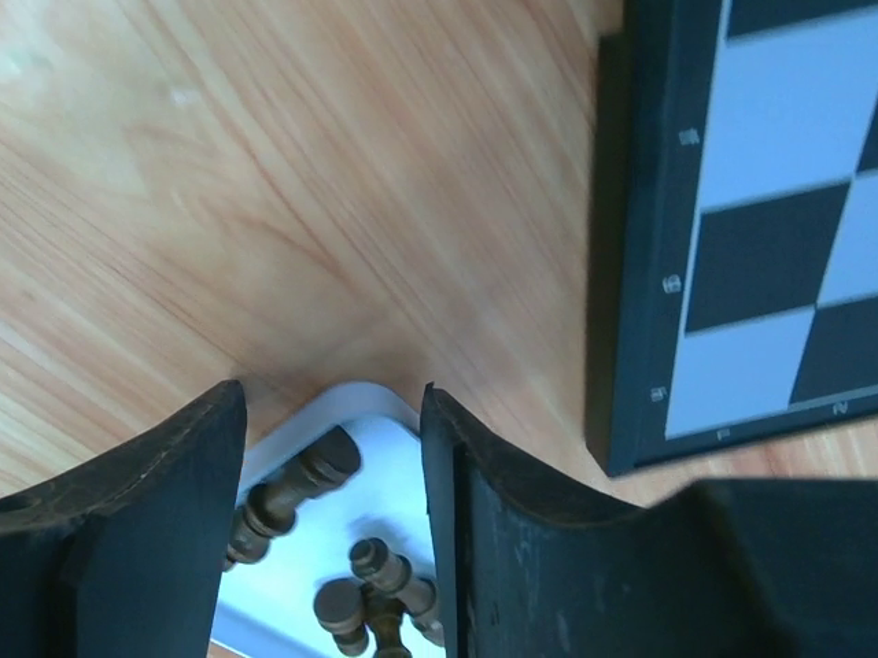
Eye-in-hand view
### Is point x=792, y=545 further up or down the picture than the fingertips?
Down

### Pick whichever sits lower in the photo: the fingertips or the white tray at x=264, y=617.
The white tray at x=264, y=617

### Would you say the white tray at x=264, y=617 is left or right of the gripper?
Left

